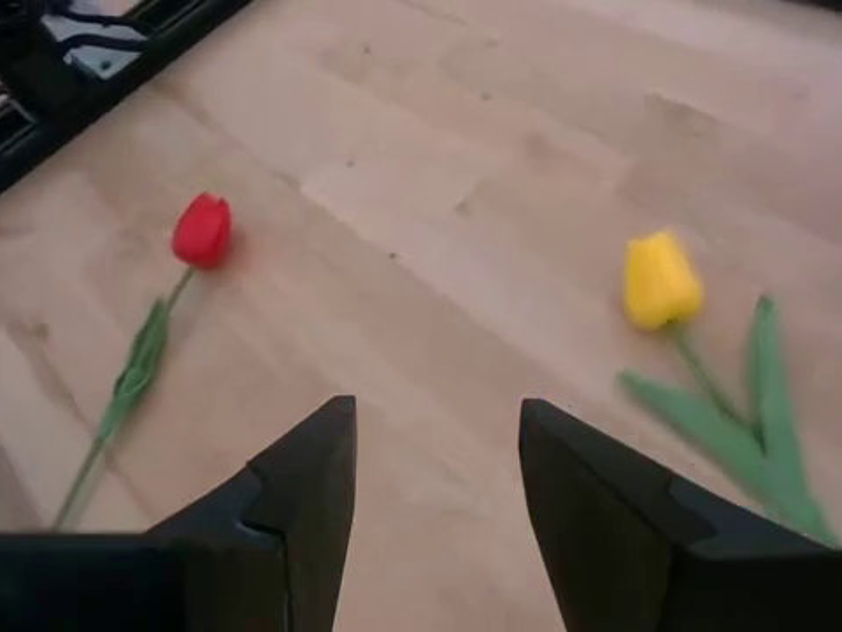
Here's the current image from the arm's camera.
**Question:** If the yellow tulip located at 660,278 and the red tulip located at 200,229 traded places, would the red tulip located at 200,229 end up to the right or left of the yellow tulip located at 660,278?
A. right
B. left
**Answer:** A

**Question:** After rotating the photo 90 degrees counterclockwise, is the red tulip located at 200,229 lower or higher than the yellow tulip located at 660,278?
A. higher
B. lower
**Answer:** B

